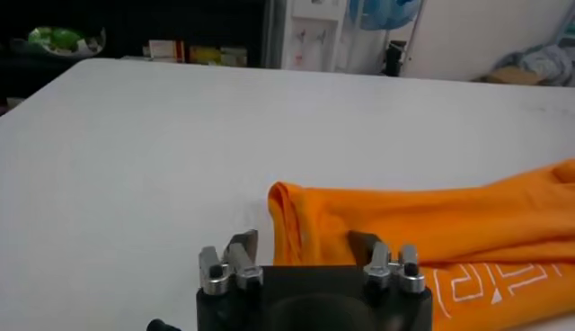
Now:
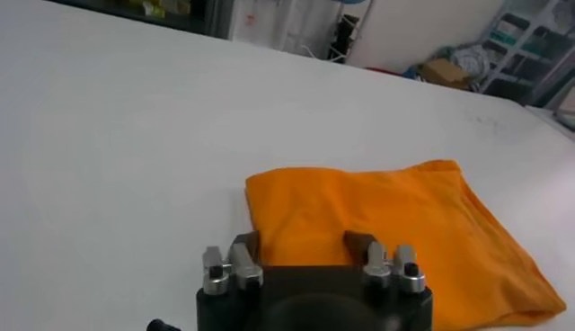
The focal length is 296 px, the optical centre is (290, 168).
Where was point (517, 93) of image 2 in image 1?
out of view
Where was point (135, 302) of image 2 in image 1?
[174, 249]
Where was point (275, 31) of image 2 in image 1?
[323, 66]
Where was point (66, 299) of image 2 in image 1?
[125, 243]
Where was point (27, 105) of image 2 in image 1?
[111, 125]
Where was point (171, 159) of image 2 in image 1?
[212, 154]
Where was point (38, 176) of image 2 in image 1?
[114, 168]
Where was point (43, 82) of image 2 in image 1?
[123, 110]
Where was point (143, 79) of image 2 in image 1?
[195, 102]
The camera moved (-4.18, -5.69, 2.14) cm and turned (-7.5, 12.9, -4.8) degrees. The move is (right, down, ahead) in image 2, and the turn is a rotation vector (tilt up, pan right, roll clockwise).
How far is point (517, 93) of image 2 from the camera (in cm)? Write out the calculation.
Match in image 1: out of view, so can't triangulate
Depth by eye ≈ 262.9 cm
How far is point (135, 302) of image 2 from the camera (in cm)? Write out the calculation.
Match in image 1: (174, 249)
Lens distortion: small
Corrected for the turn = (174, 249) rotated by (7.5, -12.9, 4.8) degrees = (87, 202)
Disparity in y = 202 - 302 = -100 px
Pixels from centre = 202 - 168 = 34 px
Depth = (focal length * move down - pixels from centre * move ahead) / disparity = (296 * (-5.69) - 34 * 2.14) / (-100) = (-1684.24 - 72.76) / (-100) = -1757 / (-100) = 17.6 cm
